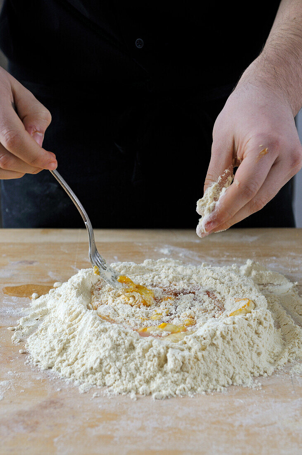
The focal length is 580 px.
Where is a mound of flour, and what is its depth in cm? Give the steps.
Position in the image: (165, 356)
Endpoints: (13, 336), (294, 322)
Size in pixels = sqrt((294 - 13)^2 + (336 - 322)^2) = 281 px
Real size ≈ 24.9 cm
Depth = focal length * real size / size in pixels = 580 * 24.9 / 281 = 51.4 cm
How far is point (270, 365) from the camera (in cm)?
50.3
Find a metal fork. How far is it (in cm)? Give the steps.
Position in the image: (92, 247)
Endpoints: (55, 171), (114, 287)
Size in pixels = sqrt((114 - 55)^2 + (287 - 171)^2) = 130 px
Real size ≈ 13.5 cm
Depth = focal length * real size / size in pixels = 580 * 13.5 / 130 = 60.2 cm
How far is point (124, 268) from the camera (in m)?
0.627
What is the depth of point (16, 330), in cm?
55.3
